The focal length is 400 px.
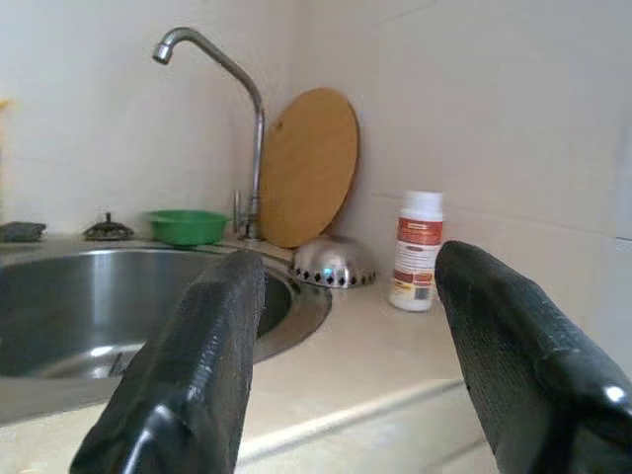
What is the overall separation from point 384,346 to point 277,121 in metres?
0.550

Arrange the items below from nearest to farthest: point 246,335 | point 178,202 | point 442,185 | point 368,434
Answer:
point 246,335 → point 368,434 → point 442,185 → point 178,202

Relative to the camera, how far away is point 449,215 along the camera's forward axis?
490 millimetres

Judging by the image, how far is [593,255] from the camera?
1.149 feet

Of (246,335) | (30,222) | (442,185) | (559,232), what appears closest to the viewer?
(246,335)

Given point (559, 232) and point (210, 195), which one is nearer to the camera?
point (559, 232)

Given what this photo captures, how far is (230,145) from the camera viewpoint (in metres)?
0.779

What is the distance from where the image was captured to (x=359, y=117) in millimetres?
652

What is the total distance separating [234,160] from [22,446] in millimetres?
641

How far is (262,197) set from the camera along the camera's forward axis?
0.764m

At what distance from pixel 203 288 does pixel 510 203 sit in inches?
16.66

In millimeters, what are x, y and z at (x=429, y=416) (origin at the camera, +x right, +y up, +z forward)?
(73, -118, 255)

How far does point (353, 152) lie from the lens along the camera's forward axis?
621 mm

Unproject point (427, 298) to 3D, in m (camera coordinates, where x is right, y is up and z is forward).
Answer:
(0.121, -0.073, 0.435)

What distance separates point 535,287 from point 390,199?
1.710 feet

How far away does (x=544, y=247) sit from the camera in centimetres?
39.2

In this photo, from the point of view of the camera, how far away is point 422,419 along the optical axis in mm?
253

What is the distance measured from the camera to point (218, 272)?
82mm

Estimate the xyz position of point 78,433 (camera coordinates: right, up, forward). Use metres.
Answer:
(-0.122, -0.104, 0.205)

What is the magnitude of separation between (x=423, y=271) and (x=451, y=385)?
0.173 meters

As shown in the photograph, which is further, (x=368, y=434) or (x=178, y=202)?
(x=178, y=202)

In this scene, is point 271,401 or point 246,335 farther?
point 271,401

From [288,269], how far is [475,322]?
1.612ft
